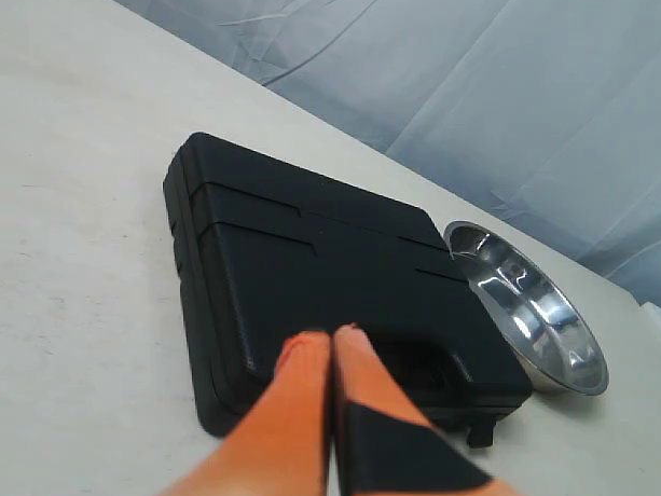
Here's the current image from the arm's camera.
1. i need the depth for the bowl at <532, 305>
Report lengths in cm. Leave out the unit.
68
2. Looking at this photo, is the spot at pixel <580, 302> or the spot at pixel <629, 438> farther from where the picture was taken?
spot at pixel <580, 302>
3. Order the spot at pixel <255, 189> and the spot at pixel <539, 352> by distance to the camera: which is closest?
spot at pixel <255, 189>
